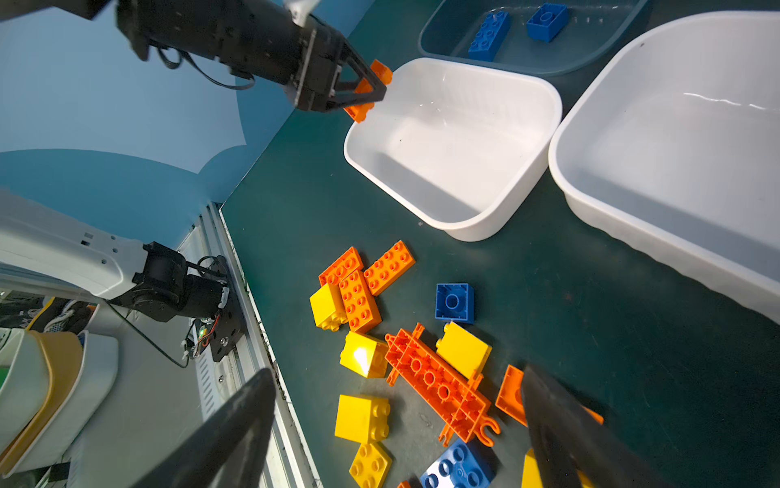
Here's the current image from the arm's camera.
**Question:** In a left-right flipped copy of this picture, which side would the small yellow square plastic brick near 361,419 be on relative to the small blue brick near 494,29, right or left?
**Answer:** right

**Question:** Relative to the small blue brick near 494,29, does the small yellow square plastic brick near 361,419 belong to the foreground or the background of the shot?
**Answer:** the foreground

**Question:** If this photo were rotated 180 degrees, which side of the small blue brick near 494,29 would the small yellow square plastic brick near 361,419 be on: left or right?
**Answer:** right

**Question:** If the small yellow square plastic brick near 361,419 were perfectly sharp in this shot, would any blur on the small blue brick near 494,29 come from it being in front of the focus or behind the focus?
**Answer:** behind the focus

